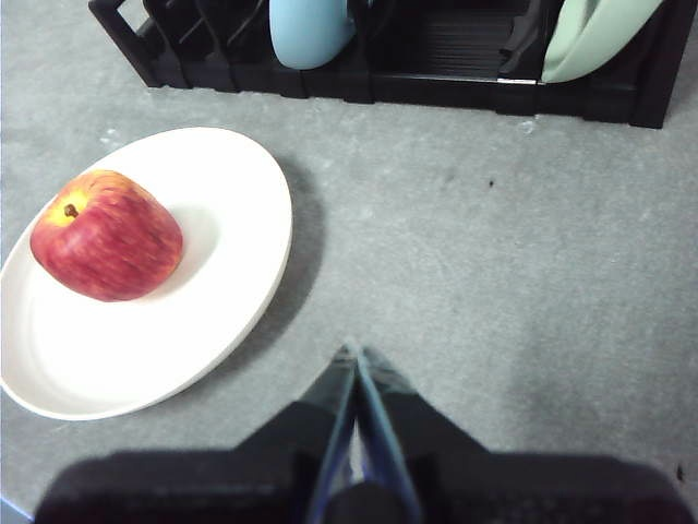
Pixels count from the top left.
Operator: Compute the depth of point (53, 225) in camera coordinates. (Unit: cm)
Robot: 26.6 centimetres
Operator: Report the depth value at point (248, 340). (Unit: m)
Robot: 0.276 metres
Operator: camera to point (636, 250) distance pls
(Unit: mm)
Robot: 242 millimetres
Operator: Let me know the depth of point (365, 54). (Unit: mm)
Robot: 322 millimetres
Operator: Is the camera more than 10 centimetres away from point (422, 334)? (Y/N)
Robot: Y
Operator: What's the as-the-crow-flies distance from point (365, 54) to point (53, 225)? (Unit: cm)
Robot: 21.3 centimetres
